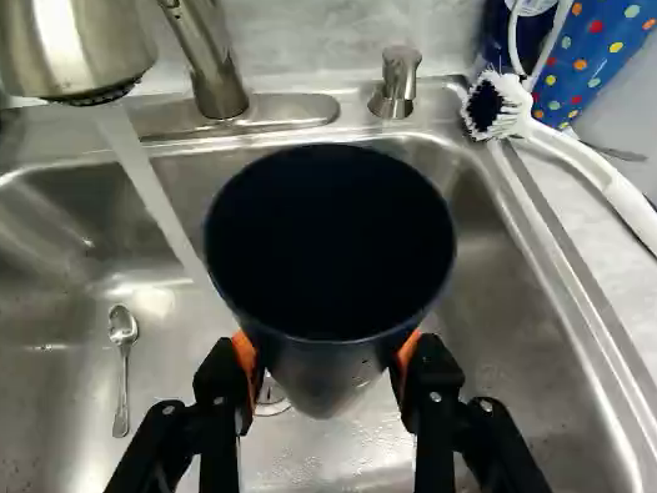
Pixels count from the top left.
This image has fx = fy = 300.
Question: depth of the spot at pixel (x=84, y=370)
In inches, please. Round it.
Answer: I'd say 15 in.

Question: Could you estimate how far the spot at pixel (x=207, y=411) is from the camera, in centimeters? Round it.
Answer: Somewhere near 11 cm.

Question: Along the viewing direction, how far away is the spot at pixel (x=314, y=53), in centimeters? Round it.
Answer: The camera is 39 cm from the spot at pixel (x=314, y=53).

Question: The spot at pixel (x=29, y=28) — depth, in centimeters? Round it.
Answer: Around 9 cm.

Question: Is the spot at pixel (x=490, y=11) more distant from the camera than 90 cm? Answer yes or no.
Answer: No.

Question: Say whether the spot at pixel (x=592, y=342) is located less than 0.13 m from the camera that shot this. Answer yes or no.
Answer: No.

